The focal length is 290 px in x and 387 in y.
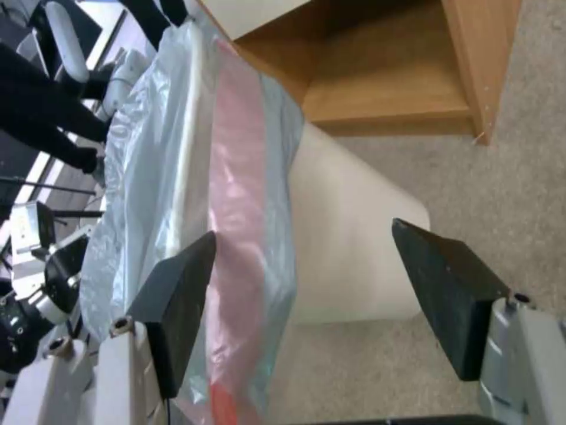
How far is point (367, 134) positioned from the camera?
614 millimetres

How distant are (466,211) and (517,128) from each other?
12.1cm

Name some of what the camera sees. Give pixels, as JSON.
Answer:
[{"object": "pink-banded bag", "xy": [236, 177]}]

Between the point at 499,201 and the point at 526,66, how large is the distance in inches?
7.16

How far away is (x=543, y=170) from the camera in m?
0.40

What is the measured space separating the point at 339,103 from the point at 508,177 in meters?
0.31

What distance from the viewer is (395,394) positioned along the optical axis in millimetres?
427

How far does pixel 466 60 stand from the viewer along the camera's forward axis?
0.38m

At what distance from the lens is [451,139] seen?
1.637 ft

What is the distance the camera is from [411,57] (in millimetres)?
521

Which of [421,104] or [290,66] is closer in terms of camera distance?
[421,104]

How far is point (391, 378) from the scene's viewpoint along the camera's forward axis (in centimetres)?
43.7

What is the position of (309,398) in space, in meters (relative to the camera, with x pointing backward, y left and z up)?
(-0.510, -0.046, -0.249)

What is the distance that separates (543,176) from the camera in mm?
401

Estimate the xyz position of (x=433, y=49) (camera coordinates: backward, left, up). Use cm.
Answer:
(-49.8, -26.1, 21.3)

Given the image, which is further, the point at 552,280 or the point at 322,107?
the point at 322,107

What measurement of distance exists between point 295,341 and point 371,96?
390 mm

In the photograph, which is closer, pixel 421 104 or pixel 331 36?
pixel 421 104
